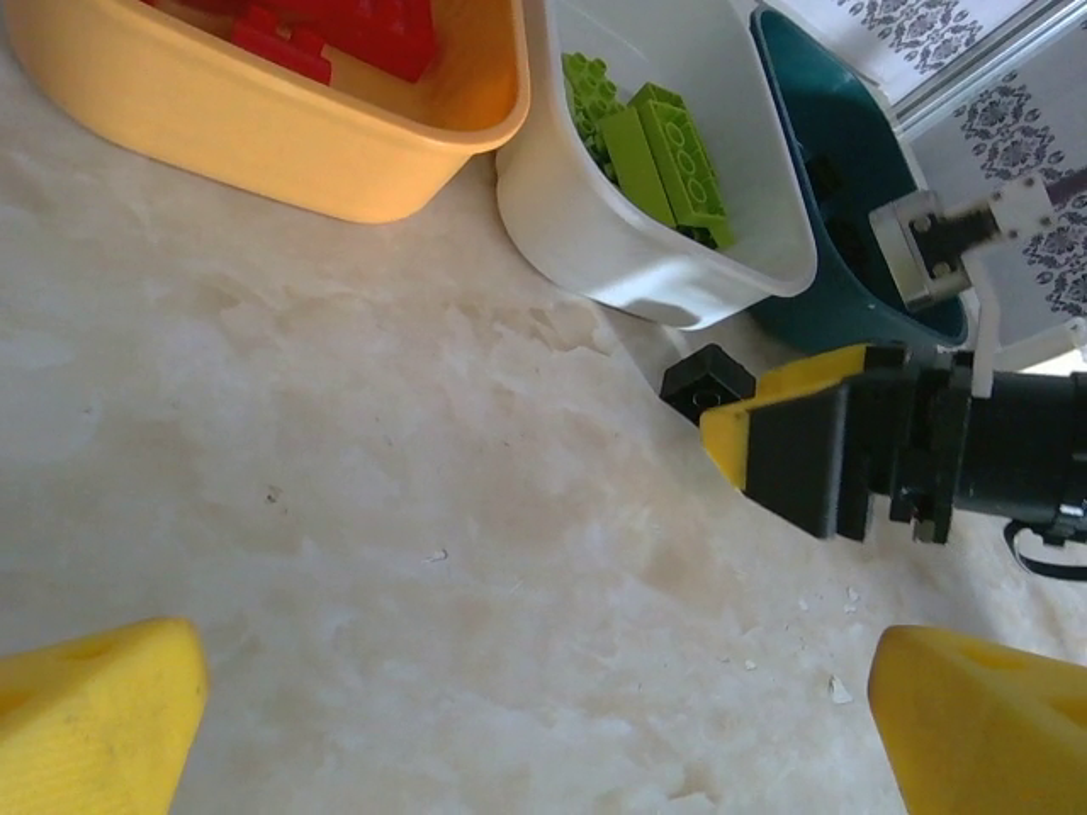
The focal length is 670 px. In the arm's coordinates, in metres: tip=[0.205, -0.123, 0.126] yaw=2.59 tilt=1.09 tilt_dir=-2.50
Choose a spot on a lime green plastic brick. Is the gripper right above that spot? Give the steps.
Lime green plastic brick: pixel (620, 131)
Going straight down, the gripper lands at: (280, 713)
Offset right in the image ~ 0.103 m
Offset up in the image ~ 0.266 m
Image right, in the arm's axes = (cos(yaw), sin(yaw)) = (cos(2.59), sin(2.59)) = (-0.852, 0.524)
Image up, in the arm's axes = (-sin(yaw), cos(yaw)) = (-0.524, -0.852)
Move = offset right * image right + offset up * image up = 0.103 * (-0.852, 0.524) + 0.266 * (-0.524, -0.852) = (-0.227, -0.173) m
New position = tip + move = (0.205, -0.123) + (-0.227, -0.173) = (-0.022, -0.296) m
Distance to move = sqrt((-0.227)**2 + (-0.173)**2) = 0.285 m
Lined up (within 0.02 m)? 0.285 >= 0.02, so no
